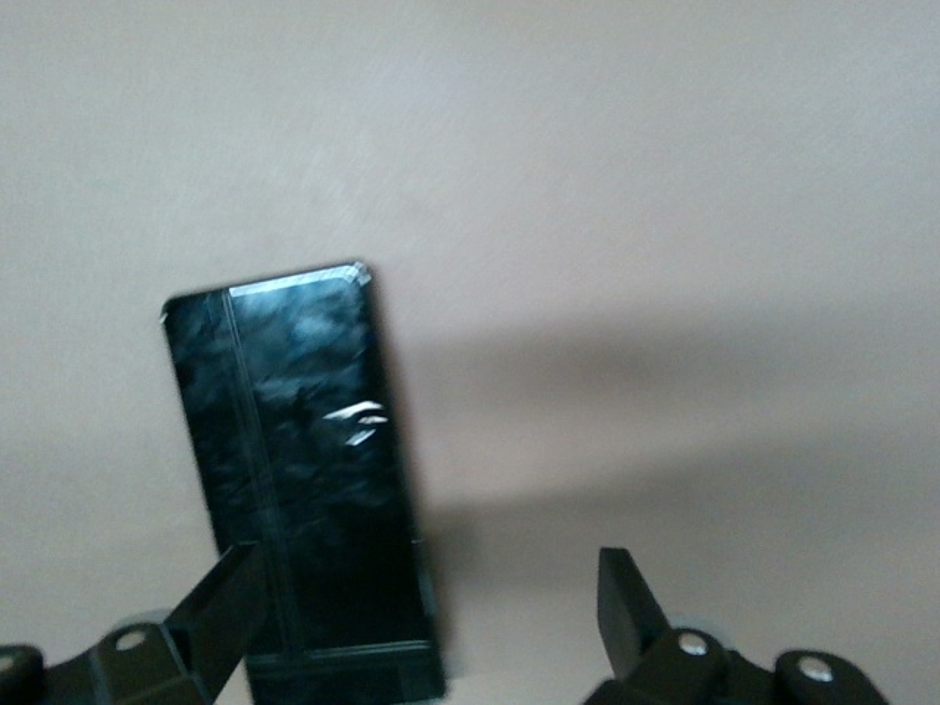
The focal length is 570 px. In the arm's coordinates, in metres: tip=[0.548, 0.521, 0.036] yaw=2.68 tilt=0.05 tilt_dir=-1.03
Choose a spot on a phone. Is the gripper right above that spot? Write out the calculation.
Phone: at (282, 382)
Where the gripper would land: (447, 509)
Gap right in the picture ≈ -0.055 m
Gap up in the picture ≈ 0.048 m
Picture right, in the arm's axes = (cos(yaw), sin(yaw)) = (cos(2.68), sin(2.68)) = (-0.895, 0.445)
Picture up, in the arm's axes = (-sin(yaw), cos(yaw)) = (-0.445, -0.895)
Move = gap right × picture right + gap up × picture up = -0.055 × (-0.895, 0.445) + 0.048 × (-0.445, -0.895) = (0.028, -0.067) m
New position = tip + move = (0.548, 0.521) + (0.028, -0.067) = (0.576, 0.454) m
Distance to move = √(0.028² + (-0.067)²) = 0.073 m
Lined up (within 0.02 m)? 0.073 ≥ 0.02, so no
